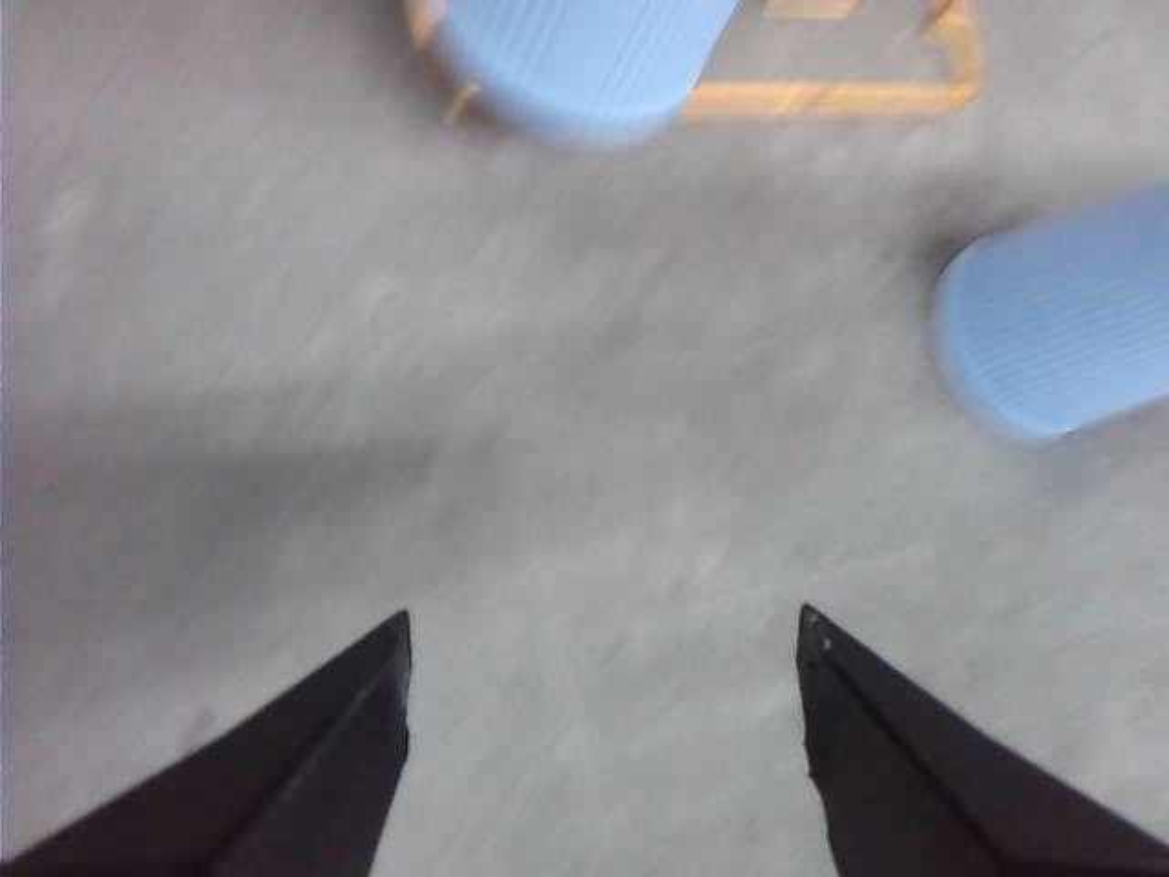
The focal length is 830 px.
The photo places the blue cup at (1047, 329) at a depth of 28.7 centimeters.
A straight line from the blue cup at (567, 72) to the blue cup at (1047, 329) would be 18.6 centimeters long.
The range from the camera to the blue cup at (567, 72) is 21.4 centimeters.
